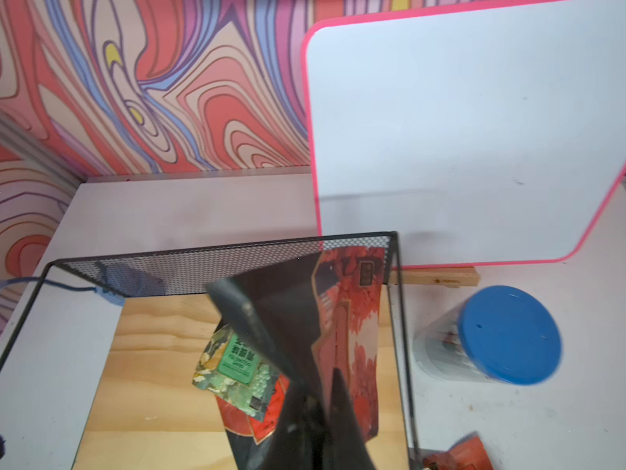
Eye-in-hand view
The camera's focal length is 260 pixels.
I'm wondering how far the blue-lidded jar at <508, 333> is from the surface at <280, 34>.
The distance is about 43.1 centimeters.
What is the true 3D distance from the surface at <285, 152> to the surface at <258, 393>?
Just about 42.9 centimeters.
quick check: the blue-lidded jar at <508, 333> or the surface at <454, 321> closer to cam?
The blue-lidded jar at <508, 333> is the nearer one.
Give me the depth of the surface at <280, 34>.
Approximately 37.9 centimeters.
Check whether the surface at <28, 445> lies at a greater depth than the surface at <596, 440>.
yes
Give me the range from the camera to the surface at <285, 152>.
The camera is 55.1 centimeters from the surface at <285, 152>.
